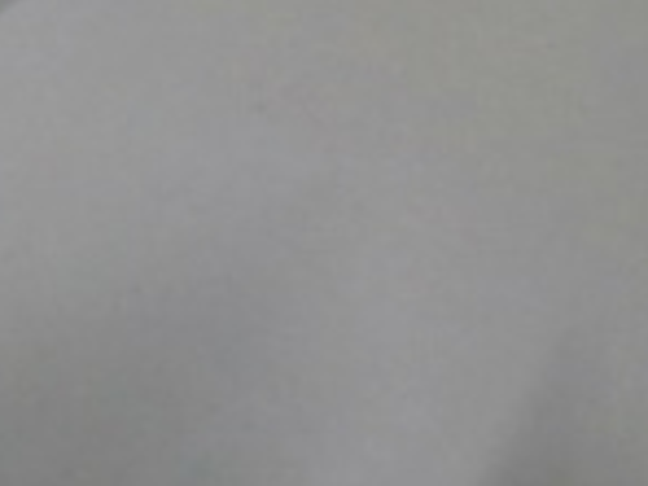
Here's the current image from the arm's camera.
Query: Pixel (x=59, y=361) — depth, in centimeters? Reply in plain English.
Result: The camera is separated from pixel (x=59, y=361) by 14.9 cm.
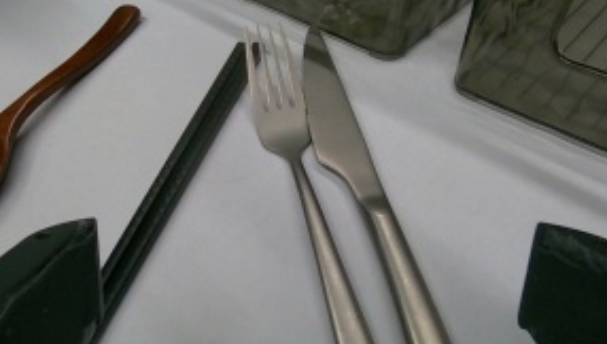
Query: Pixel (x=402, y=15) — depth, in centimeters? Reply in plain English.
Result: The camera is separated from pixel (x=402, y=15) by 21.9 cm.
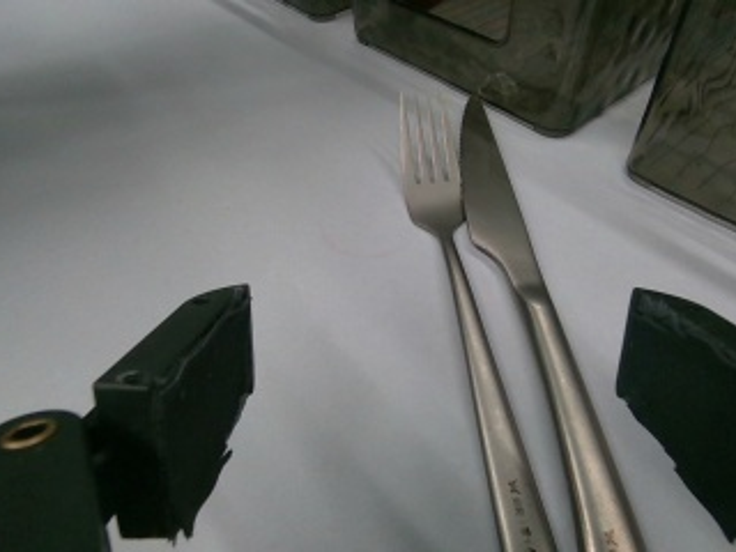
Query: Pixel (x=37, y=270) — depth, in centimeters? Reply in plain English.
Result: The camera is separated from pixel (x=37, y=270) by 19.3 cm.
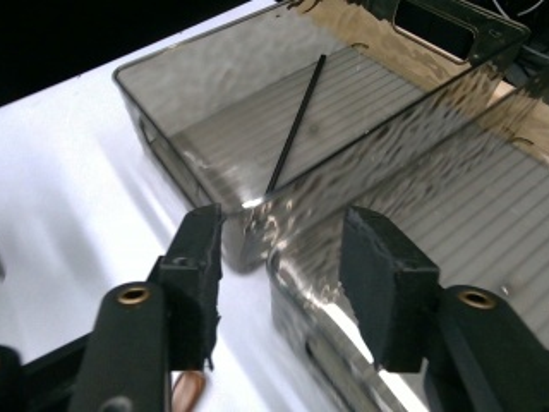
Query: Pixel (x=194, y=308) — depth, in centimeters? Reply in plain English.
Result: The camera is separated from pixel (x=194, y=308) by 6.9 cm.
